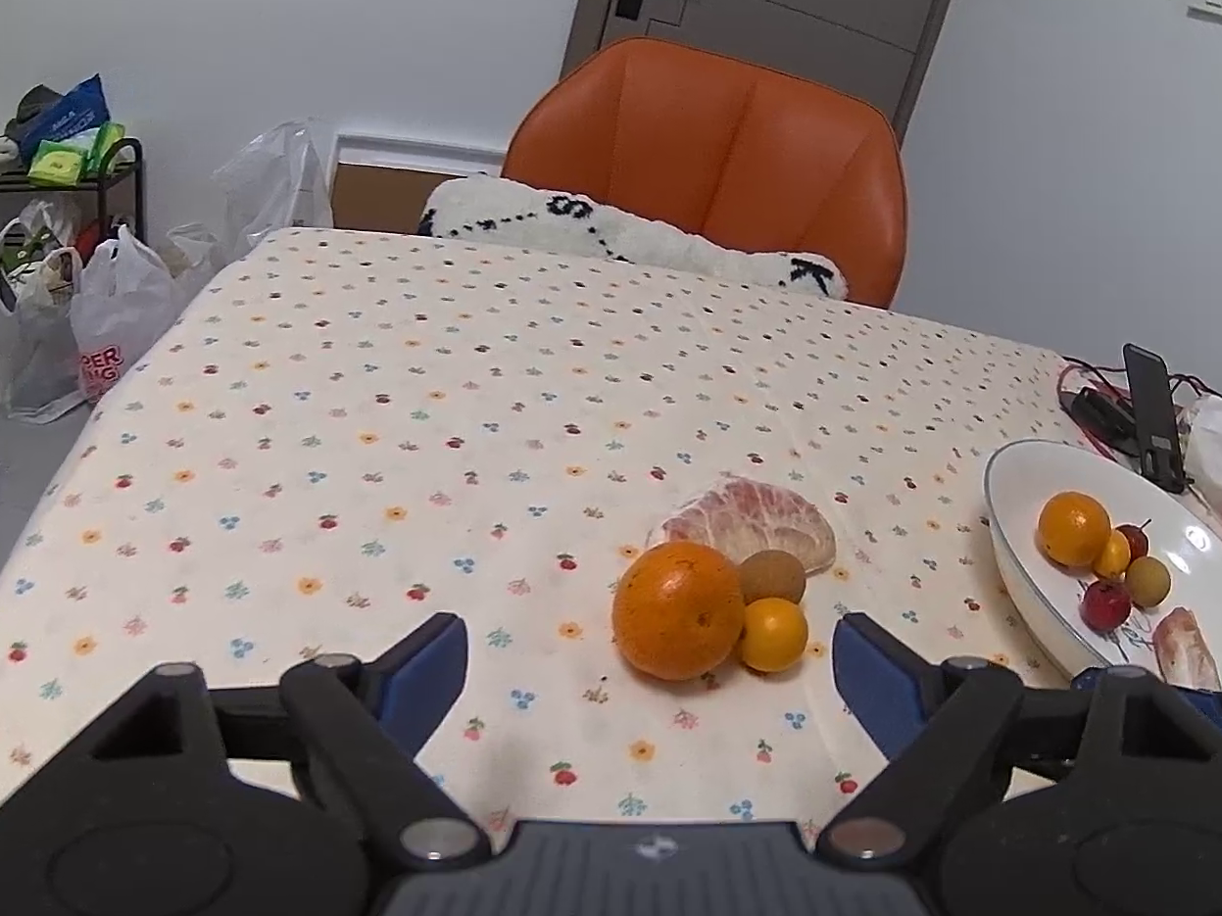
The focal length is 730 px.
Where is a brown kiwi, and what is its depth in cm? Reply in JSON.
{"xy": [768, 573], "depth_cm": 25.3}
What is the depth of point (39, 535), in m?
0.191
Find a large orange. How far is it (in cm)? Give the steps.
Position in the image: (675, 600)
Edge pixels: (678, 541), (678, 680)
Size in pixels = 680 - 541 = 139 px
Physical size ≈ 4.3 cm
Distance = focal length × physical size / size in pixels = 730 × 4.3 / 139 = 22.6 cm
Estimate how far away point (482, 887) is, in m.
0.052
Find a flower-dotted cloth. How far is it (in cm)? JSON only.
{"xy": [370, 436], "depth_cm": 28.9}
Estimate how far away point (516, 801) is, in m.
0.179
